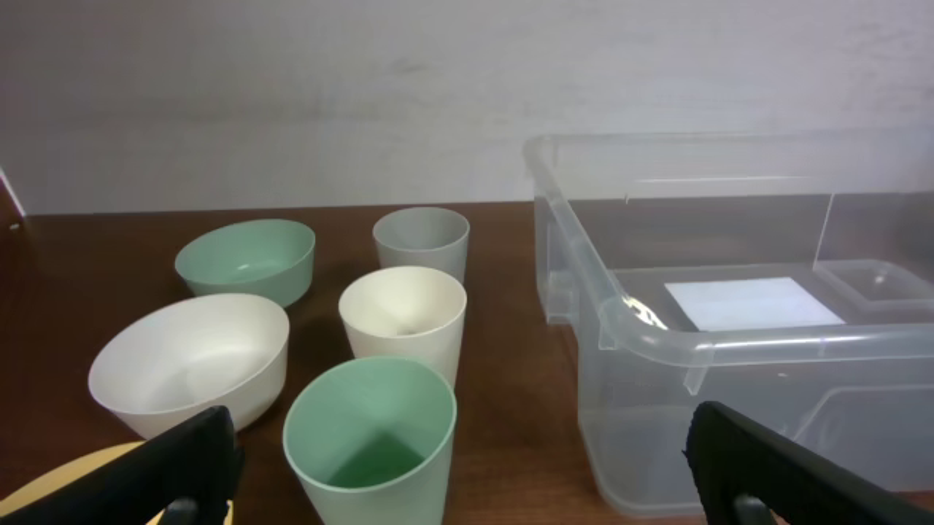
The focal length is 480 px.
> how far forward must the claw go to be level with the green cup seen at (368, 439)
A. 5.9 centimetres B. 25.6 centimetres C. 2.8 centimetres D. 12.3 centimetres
D. 12.3 centimetres
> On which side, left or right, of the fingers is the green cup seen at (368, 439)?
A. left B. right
A. left
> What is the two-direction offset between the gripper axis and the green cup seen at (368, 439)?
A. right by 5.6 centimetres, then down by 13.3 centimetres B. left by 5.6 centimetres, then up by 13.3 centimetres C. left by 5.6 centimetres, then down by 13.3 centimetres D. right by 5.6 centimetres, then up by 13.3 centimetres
C. left by 5.6 centimetres, then down by 13.3 centimetres
